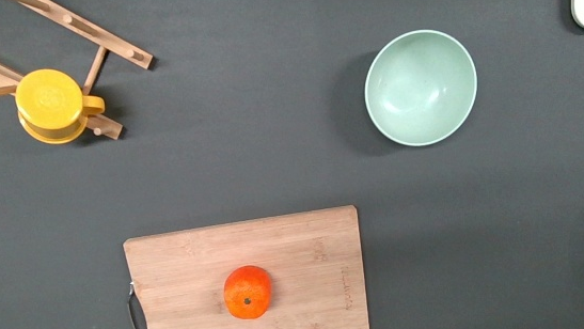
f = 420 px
**Question:** Let me know whether the orange near (249,284) exceeds 1.2 in in width.
**Answer:** yes

**Question:** Next: the orange near (249,284) or the yellow cup near (54,109), which is closer to the camera?
**Answer:** yellow cup

